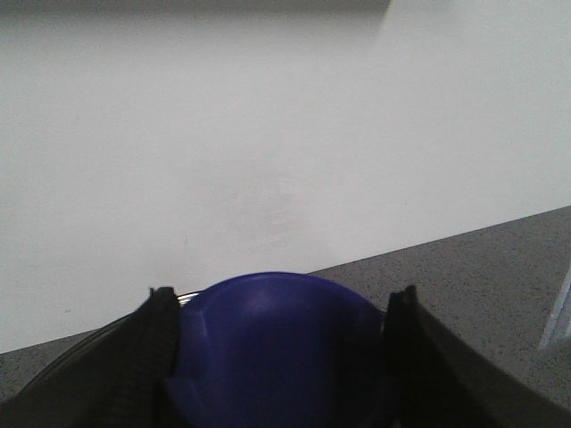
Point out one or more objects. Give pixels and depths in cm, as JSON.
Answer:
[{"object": "rounded blue knob", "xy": [281, 349], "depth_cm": 11.9}]

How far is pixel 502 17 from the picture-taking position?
424 mm

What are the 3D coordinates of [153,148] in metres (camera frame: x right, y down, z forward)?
(-0.102, -0.037, 0.339)

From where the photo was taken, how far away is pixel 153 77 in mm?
318

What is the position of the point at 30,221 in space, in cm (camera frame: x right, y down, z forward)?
(-18.6, 1.8, 32.4)

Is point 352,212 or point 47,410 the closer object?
point 47,410

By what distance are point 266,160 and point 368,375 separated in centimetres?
28.7

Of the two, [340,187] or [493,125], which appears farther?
[493,125]

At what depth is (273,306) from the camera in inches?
4.97

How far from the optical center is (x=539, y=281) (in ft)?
1.499

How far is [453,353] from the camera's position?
8.5 cm

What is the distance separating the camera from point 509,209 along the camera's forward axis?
0.554 meters

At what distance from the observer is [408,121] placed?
0.431 metres

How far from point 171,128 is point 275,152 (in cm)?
9.2

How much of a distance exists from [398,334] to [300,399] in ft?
0.095

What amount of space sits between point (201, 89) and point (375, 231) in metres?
0.245

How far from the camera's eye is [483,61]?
1.433 ft
